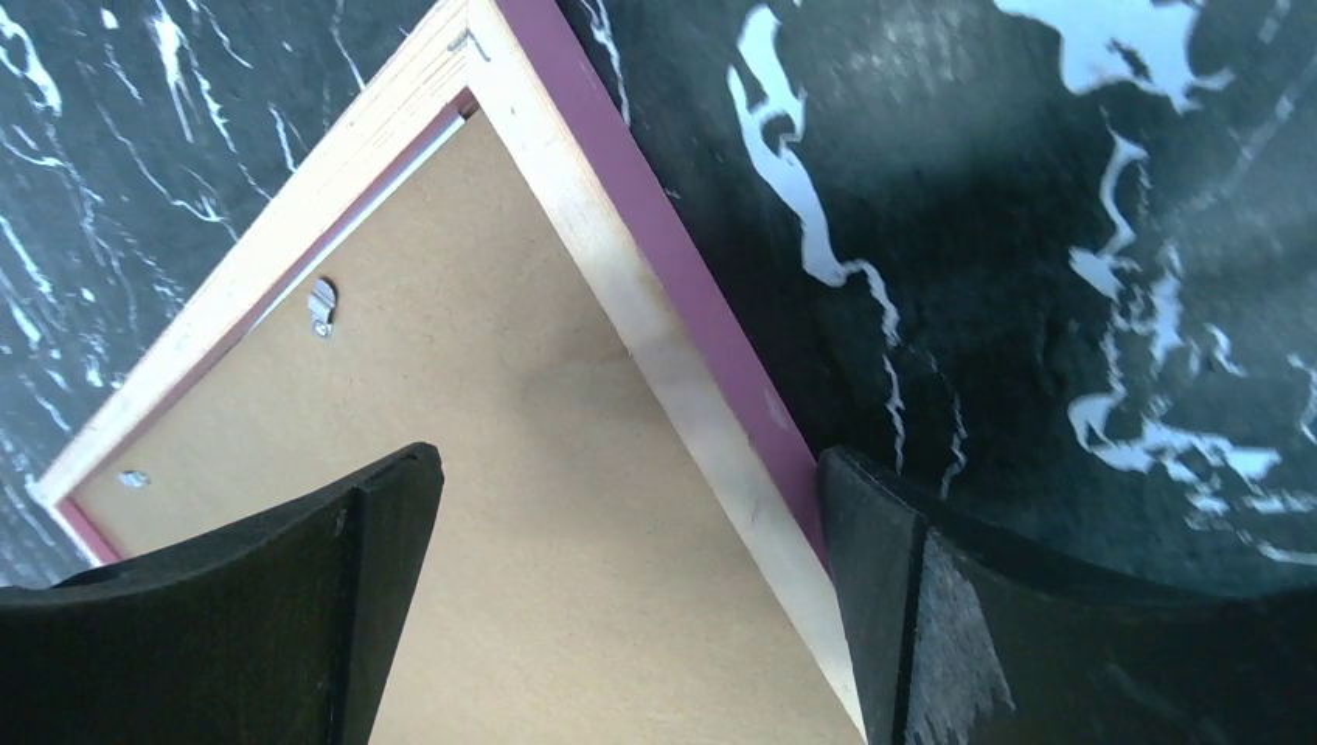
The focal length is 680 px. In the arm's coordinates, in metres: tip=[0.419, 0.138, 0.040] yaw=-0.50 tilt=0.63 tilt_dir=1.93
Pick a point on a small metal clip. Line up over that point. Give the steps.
Small metal clip: at (322, 301)
Spot straight below the gripper: (661, 421)
Gap right in the picture ≈ -0.113 m
Gap up in the picture ≈ 0.012 m
Picture right, in the arm's axes = (cos(yaw), sin(yaw)) = (cos(-0.50), sin(-0.50)) = (0.878, -0.479)
Picture up, in the arm's axes = (-sin(yaw), cos(yaw)) = (0.479, 0.878)
Move = gap right * picture right + gap up * picture up = -0.113 * (0.878, -0.479) + 0.012 * (0.479, 0.878) = (-0.093, 0.065) m
New position = tip + move = (0.419, 0.138) + (-0.093, 0.065) = (0.326, 0.203) m
Length of the move = sqrt((-0.093)^2 + 0.065^2) = 0.113 m
Lined up before moving (within 0.02 m)? 0.113 >= 0.02, so no
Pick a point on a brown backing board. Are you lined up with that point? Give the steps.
Brown backing board: at (601, 632)
Spot straight below the gripper: (661, 421)
Gap right in the picture ≈ -0.021 m
Gap up in the picture ≈ -0.083 m
Picture right, in the arm's axes = (cos(yaw), sin(yaw)) = (cos(-0.50), sin(-0.50)) = (0.878, -0.479)
Picture up, in the arm's axes = (-sin(yaw), cos(yaw)) = (0.479, 0.878)
Move = gap right * picture right + gap up * picture up = -0.021 * (0.878, -0.479) + (-0.083) * (0.479, 0.878) = (-0.058, -0.063) m
New position = tip + move = (0.419, 0.138) + (-0.058, -0.063) = (0.361, 0.075) m
Length of the move = sqrt((-0.058)^2 + (-0.063)^2) = 0.086 m
Lined up (within 0.02 m)? 0.086 >= 0.02, so no
